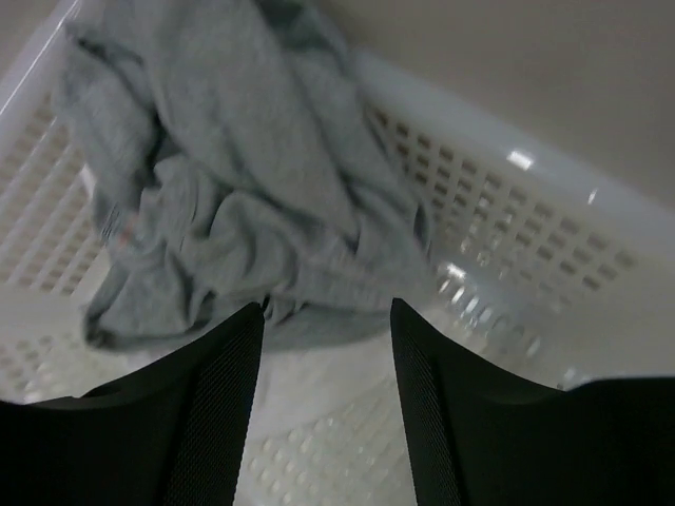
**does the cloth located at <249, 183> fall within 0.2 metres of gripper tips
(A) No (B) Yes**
(B) Yes

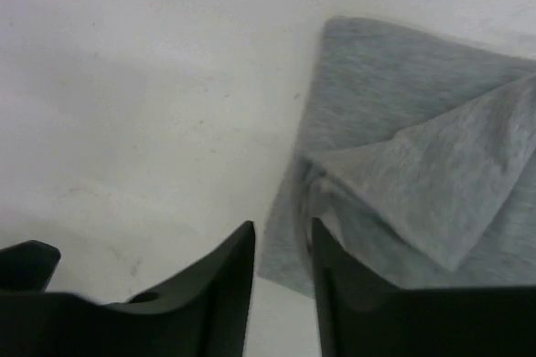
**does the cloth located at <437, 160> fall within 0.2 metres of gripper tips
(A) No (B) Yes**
(B) Yes

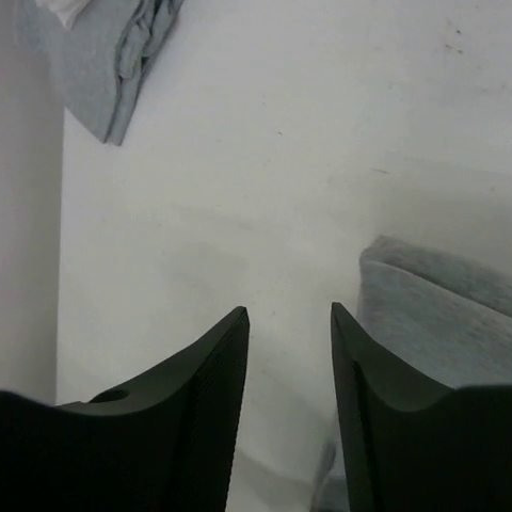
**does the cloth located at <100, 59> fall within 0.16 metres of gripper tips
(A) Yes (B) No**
(B) No

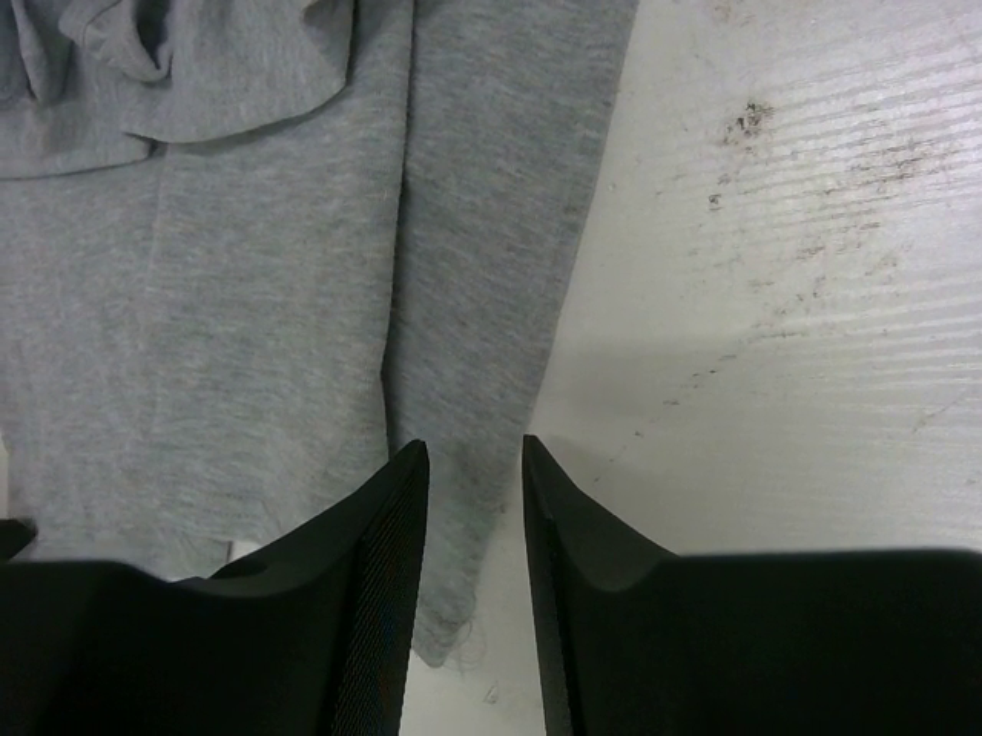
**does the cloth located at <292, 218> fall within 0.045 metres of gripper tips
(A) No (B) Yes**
(A) No

